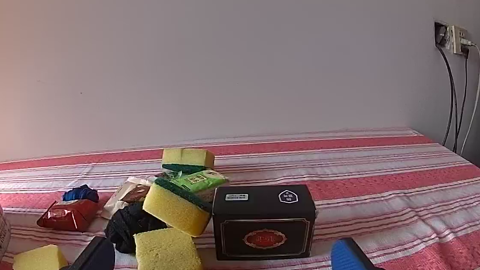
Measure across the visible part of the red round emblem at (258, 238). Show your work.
Real span ≈ 3.4 cm
Edges: (243, 238), (286, 238)
Apparent span = 286 - 243 = 43 px
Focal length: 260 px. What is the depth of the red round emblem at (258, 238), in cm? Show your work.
Depth = focal length · real span / apparent span = 260 · 3.4 / 43 = 20.6 cm
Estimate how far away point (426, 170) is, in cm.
30.6
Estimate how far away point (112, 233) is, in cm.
22.0
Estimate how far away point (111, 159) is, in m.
0.453
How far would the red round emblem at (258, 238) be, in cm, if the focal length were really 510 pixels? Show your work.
Depth = focal length · real span / apparent span = 510 · 3.4 / 43 = 40.3 cm
